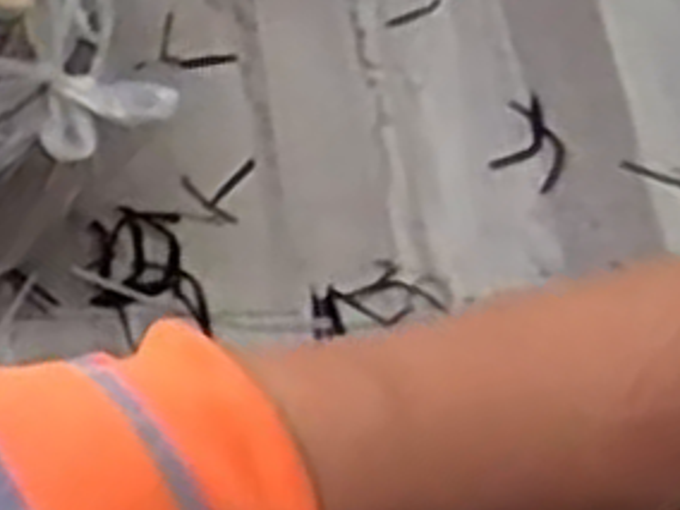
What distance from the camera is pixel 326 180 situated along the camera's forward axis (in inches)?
49.87

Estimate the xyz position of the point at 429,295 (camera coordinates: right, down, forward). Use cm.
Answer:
(6.3, 2.9, 125.2)

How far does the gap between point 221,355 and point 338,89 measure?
3.151 feet

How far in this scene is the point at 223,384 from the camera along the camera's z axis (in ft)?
1.211

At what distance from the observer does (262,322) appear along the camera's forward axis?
3.972 ft

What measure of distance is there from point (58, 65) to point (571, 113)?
471mm

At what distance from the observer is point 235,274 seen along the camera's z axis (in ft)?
4.001

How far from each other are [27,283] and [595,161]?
1.493ft

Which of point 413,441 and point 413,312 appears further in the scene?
point 413,312

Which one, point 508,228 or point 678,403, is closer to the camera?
point 678,403

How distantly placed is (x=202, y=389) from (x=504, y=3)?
108.8 cm

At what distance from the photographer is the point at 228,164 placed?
125.2cm

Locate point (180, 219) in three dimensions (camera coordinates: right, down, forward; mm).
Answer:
(-116, -26, 1227)

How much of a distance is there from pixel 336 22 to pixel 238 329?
0.296 metres

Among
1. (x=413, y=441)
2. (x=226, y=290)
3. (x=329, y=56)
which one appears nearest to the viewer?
(x=413, y=441)

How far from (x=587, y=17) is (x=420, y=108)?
188 mm

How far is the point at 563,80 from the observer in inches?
54.29

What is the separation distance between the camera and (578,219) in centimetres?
131.7

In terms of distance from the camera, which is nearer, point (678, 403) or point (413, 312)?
point (678, 403)

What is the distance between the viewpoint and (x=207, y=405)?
36.3cm

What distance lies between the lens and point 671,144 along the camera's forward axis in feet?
4.510

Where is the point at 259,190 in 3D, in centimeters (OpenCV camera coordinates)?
(-5.9, -4.8, 125.0)

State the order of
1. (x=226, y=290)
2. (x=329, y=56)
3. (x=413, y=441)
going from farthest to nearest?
(x=329, y=56), (x=226, y=290), (x=413, y=441)
